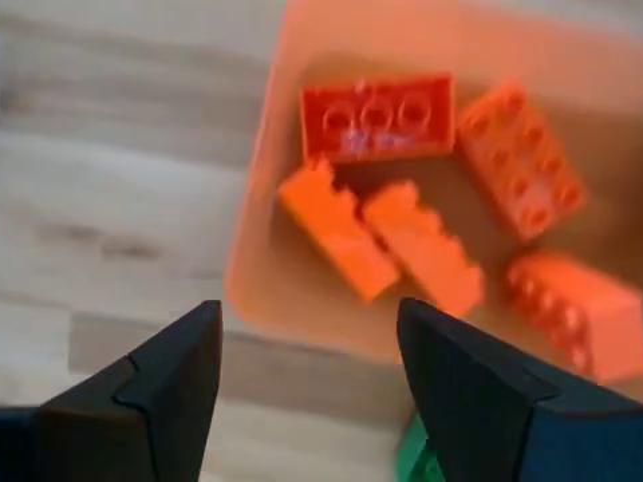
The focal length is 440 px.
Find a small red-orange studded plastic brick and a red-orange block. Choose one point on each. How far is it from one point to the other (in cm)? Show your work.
Small red-orange studded plastic brick: at (511, 146), depth: about 18.3 cm
Red-orange block: at (582, 307), depth: about 16.4 cm
Difference across the image: about 6.7 cm
Depth difference = 18.3 - 16.4 = 1.9 cm
Distance = sqrt(difference across the image^2 + depth difference^2) = sqrt(6.7^2 + 1.9^2) = 7.0 cm
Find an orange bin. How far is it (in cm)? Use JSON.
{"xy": [608, 82], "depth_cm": 19.4}
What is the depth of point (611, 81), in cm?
19.4
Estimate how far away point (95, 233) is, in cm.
22.9
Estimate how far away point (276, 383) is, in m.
0.244
